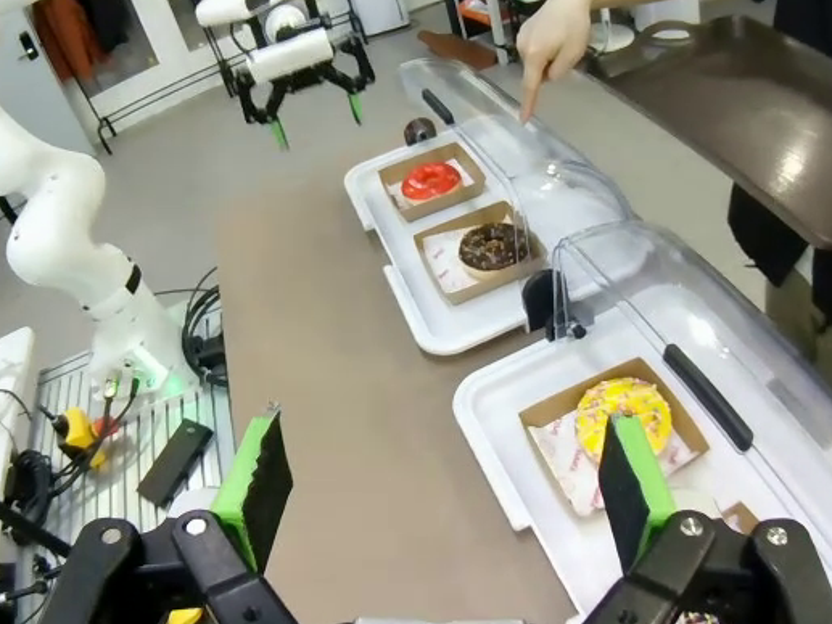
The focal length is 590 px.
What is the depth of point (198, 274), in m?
2.237
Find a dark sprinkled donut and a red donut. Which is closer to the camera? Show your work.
Dark sprinkled donut: pixel (494, 245), depth ≈ 76.1 cm
Red donut: pixel (430, 180), depth ≈ 87.8 cm
Depths: 76.1 < 87.8
Closer to the camera: dark sprinkled donut
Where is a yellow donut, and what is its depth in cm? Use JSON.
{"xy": [636, 398], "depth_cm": 53.1}
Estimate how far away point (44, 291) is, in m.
2.432
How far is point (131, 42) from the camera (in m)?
3.422
